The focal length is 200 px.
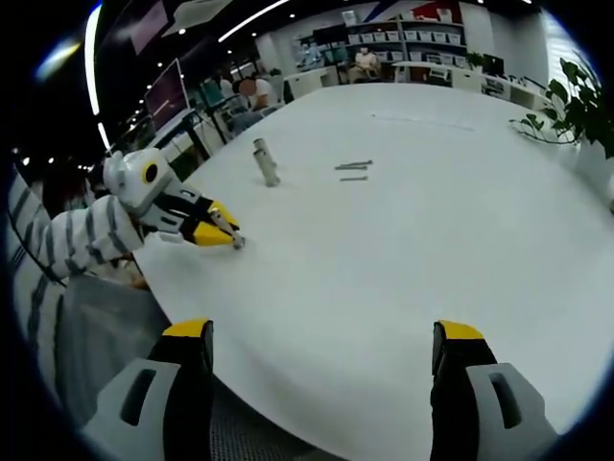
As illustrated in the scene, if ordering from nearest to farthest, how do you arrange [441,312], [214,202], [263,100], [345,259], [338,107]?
[441,312], [345,259], [214,202], [338,107], [263,100]

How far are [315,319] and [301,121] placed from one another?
21.96 inches

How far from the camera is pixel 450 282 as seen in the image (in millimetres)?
153

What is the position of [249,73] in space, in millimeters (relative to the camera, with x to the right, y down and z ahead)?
(-1769, -4289, 3937)

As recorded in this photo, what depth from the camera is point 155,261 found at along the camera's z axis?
298 mm

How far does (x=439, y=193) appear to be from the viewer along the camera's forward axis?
0.22 meters

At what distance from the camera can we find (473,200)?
20.0 centimetres

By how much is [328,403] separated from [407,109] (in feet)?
2.03

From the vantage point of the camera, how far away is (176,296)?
0.23 metres

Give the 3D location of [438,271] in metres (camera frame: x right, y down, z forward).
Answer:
(0.114, 0.034, 0.163)

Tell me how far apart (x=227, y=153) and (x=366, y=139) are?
41.7 cm

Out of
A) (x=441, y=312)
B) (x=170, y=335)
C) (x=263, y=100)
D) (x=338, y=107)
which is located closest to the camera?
(x=170, y=335)

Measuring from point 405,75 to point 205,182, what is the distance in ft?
15.77

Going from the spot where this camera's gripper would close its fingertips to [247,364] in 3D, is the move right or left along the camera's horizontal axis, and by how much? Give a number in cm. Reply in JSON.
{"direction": "left", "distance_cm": 6.7}

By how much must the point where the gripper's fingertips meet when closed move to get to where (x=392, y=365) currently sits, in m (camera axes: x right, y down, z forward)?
(0.055, 0.039, 0.000)

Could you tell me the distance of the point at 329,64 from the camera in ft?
9.60

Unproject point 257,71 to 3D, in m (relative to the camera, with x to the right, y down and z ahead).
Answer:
(-1.562, -4.329, 3.945)

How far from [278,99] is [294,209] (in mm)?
2273

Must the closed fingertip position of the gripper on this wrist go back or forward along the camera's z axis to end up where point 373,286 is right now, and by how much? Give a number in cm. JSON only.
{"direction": "forward", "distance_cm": 4.9}

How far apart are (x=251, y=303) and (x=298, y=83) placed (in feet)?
11.60

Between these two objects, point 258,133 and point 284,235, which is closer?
point 284,235

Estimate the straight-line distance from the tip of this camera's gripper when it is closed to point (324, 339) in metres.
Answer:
0.04

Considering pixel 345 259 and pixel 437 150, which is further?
pixel 437 150

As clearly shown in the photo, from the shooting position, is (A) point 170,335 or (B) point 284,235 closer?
(A) point 170,335

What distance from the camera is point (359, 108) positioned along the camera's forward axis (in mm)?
516

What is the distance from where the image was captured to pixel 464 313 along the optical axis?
0.428 ft

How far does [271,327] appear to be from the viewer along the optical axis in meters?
0.17
